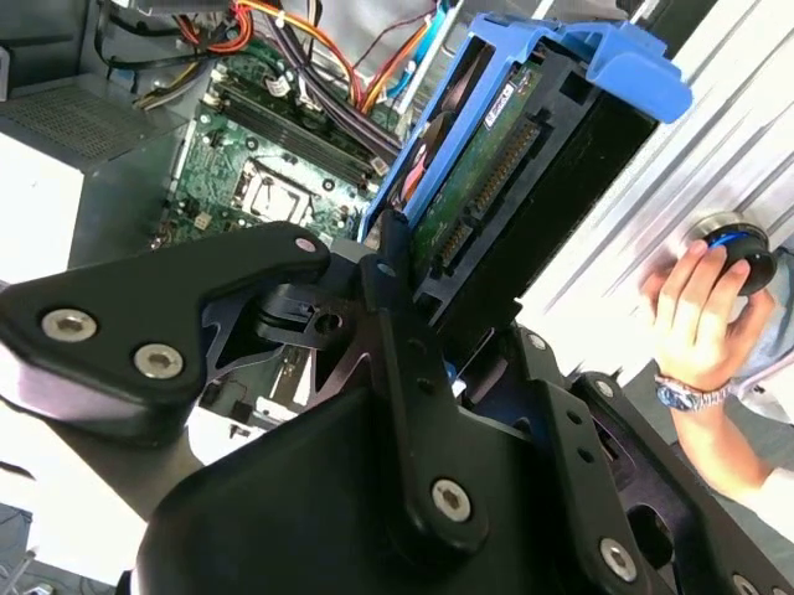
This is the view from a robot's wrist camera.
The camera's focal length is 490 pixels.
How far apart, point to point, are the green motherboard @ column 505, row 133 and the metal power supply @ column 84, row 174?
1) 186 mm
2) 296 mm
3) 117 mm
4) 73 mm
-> 2
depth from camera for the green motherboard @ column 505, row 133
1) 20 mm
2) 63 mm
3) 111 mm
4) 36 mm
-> 3
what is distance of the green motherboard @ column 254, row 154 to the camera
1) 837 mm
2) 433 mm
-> 2
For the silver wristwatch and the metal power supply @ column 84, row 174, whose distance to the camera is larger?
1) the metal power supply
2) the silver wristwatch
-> 2
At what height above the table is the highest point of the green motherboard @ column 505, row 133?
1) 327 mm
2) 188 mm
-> 1
